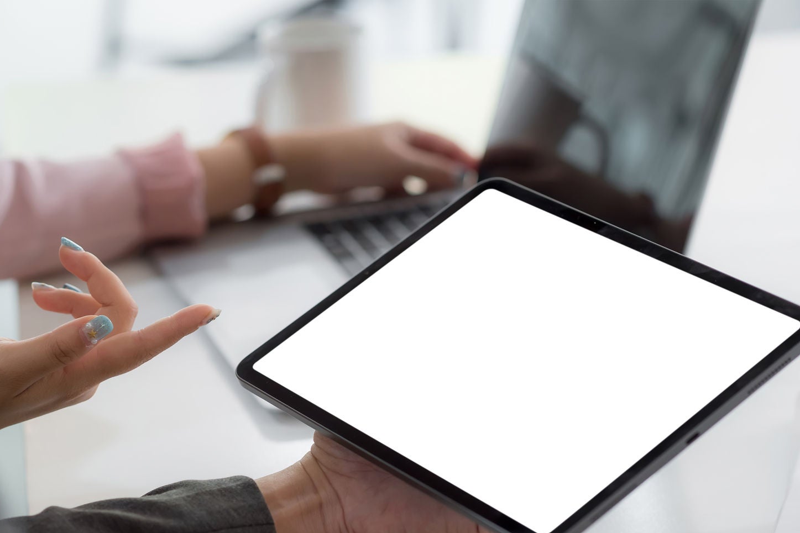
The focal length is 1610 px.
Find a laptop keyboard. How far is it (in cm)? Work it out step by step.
Location: (371, 231)
Opposite edges: (324, 247), (447, 202)
Size in the image = sqrt((447 - 324)^2 + (247 - 202)^2) = 131 px
Physical size ≈ 9.5 cm
Depth = focal length * physical size / size in the image = 1610 * 9.5 / 131 = 116.8 cm
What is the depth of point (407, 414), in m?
0.779
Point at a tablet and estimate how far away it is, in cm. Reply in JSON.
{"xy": [527, 359], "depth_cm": 78.5}
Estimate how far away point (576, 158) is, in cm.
109.9
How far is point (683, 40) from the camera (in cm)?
102.4
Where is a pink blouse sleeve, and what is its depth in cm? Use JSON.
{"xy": [0, 204], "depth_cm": 114.2}
